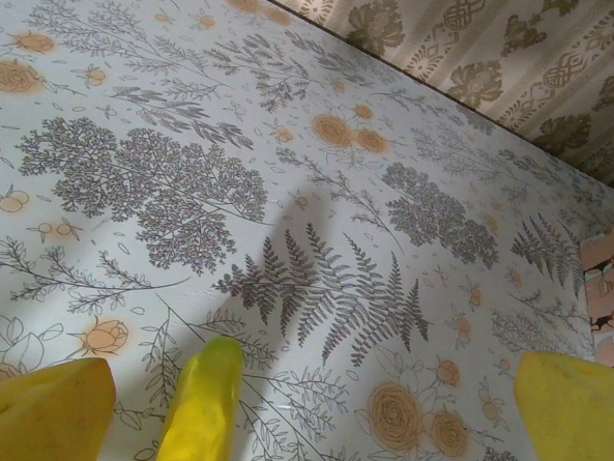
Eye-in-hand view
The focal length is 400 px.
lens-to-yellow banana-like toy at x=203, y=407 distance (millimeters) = 157
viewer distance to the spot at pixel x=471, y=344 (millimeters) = 306
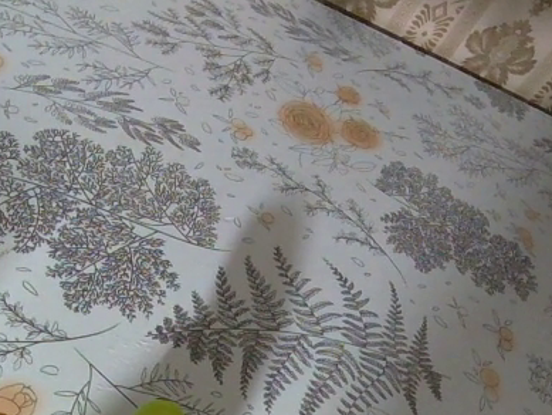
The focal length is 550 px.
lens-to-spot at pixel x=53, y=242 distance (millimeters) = 262
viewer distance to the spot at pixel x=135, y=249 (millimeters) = 276
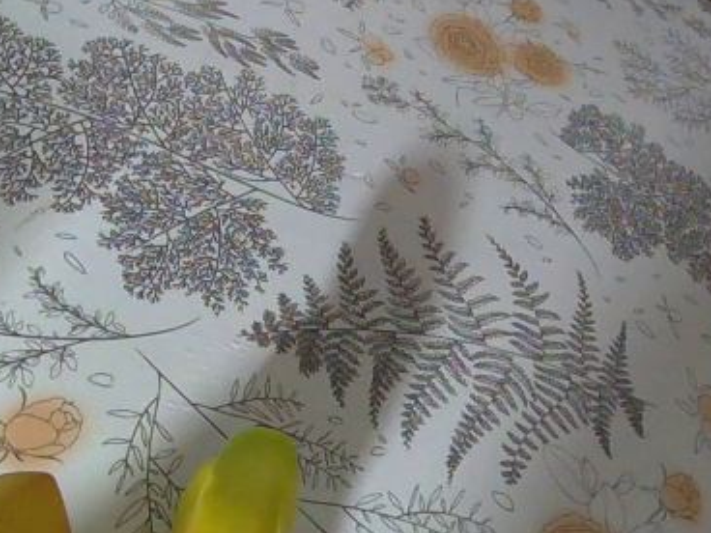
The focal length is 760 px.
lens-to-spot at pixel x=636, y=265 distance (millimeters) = 328
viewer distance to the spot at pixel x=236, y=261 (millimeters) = 263
